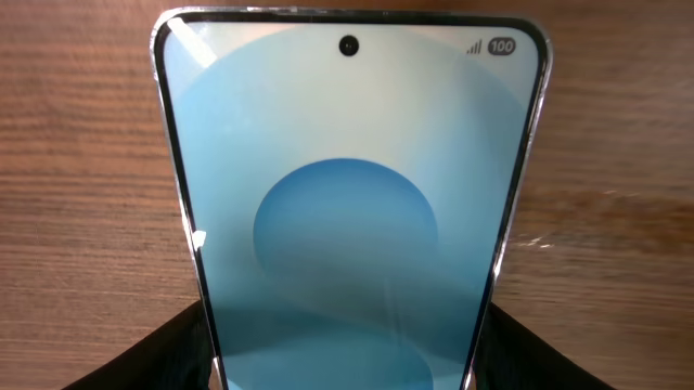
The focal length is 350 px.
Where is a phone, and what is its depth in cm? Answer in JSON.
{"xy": [350, 115], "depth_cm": 6.7}
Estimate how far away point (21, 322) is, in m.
0.118
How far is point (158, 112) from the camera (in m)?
0.085
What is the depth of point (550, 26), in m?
0.074
